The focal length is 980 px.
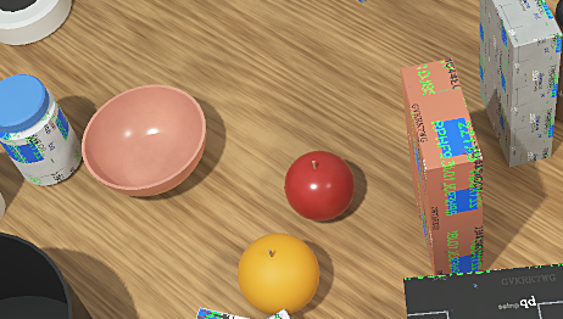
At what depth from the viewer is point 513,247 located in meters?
0.849

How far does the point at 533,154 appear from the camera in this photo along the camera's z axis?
88.3cm

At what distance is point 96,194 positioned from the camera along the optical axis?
95.5 cm

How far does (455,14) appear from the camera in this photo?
1005 mm

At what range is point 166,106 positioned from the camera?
3.178 feet

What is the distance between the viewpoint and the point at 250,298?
818 mm

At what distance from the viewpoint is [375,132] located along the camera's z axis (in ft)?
3.085

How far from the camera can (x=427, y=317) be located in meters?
0.747

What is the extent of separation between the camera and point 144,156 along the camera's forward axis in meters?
0.965
